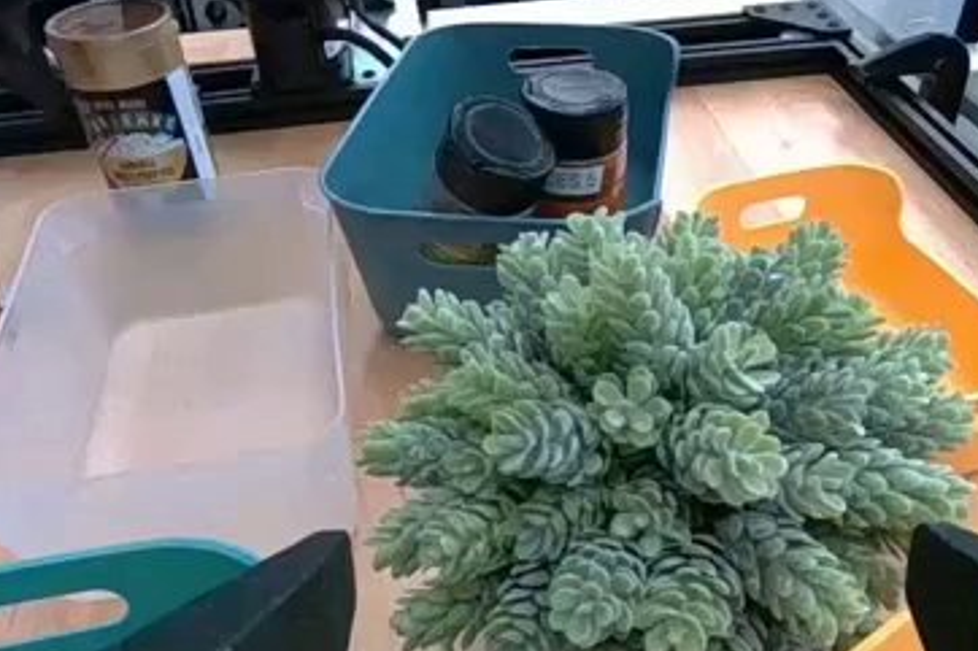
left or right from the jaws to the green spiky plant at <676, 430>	right
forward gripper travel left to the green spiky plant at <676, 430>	0.079 meters
